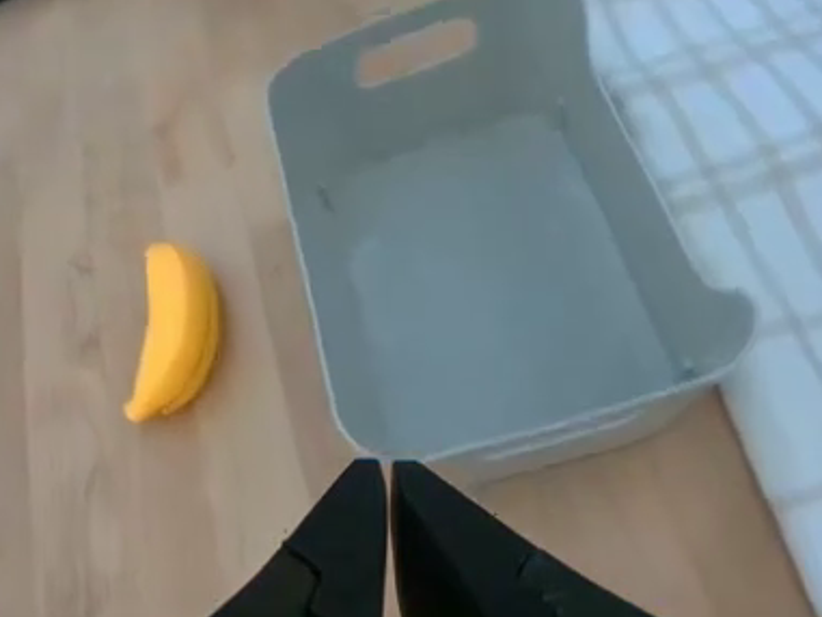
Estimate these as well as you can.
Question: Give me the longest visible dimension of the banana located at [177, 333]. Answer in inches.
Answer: roughly 3.3 in

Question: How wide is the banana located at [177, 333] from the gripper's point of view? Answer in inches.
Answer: roughly 1.5 in

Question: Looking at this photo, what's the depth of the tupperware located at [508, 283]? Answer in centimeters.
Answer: roughly 32.1 cm

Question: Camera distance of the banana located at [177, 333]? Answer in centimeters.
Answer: roughly 32.7 cm

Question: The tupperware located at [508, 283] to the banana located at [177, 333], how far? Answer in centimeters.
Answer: roughly 15.5 cm

